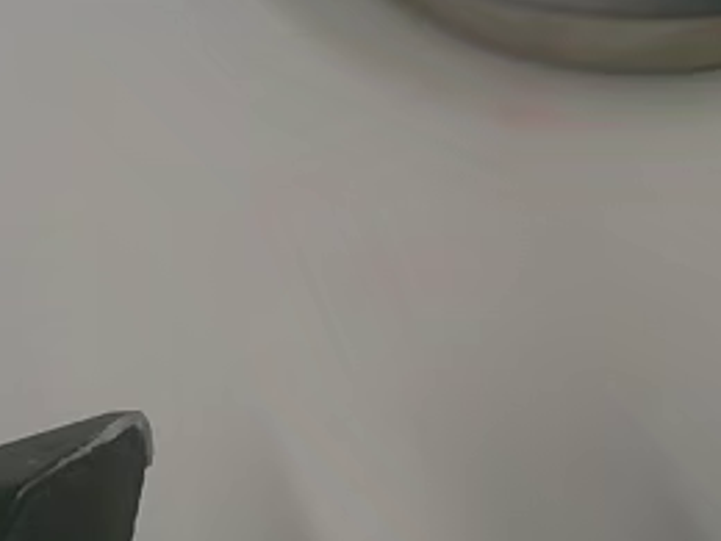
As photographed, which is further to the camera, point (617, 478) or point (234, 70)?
point (234, 70)

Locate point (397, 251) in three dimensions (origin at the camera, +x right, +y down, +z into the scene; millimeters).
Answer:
(6, -3, 156)

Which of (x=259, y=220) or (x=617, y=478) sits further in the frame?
(x=259, y=220)

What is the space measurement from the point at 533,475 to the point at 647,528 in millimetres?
16

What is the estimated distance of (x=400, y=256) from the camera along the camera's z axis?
15.6cm

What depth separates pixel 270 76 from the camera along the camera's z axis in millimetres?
174

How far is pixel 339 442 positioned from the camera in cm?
14.3

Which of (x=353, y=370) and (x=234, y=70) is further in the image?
(x=234, y=70)

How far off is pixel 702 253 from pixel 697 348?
1.5 cm

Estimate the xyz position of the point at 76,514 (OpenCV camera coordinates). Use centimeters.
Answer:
(-2.1, 1.9, 8.3)

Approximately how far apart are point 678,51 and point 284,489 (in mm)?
86

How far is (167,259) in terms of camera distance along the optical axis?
0.16 meters

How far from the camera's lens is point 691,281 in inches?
5.87

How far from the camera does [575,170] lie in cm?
16.0

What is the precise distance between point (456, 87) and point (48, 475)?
107 mm

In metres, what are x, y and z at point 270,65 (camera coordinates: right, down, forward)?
(-0.014, -0.032, 0.176)

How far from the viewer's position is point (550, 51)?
0.546 ft

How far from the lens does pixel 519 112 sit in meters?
0.17

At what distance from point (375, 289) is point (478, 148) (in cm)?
2.8

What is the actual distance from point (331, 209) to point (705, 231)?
0.05 meters

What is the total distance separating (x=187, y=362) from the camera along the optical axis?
15.0 cm
